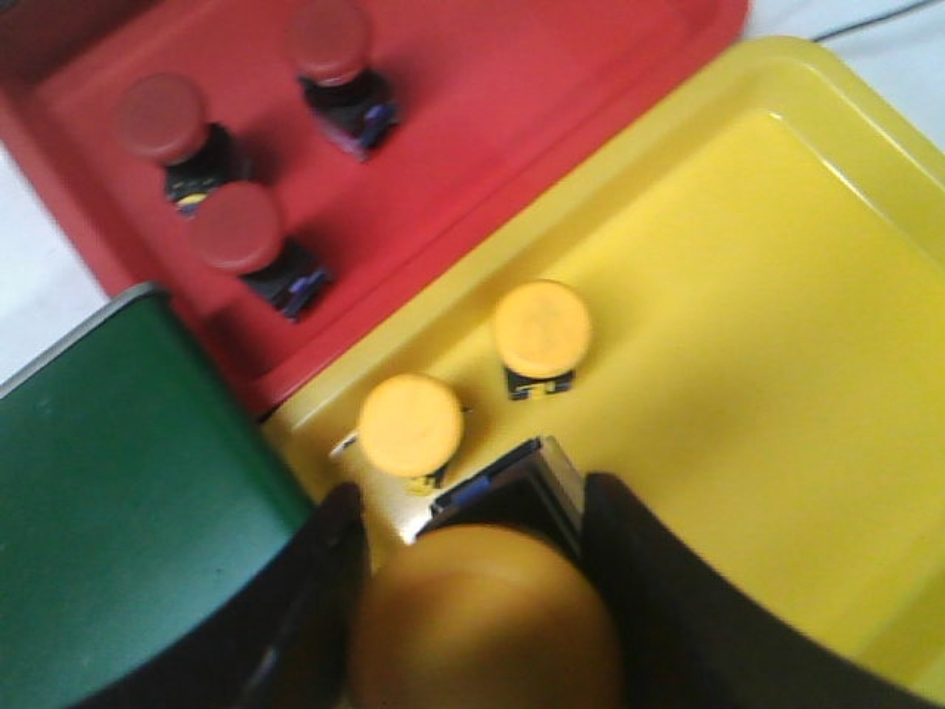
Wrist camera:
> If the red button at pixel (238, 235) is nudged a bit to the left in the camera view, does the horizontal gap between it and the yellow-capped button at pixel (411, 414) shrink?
no
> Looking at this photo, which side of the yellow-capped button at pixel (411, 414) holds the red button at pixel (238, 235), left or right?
left
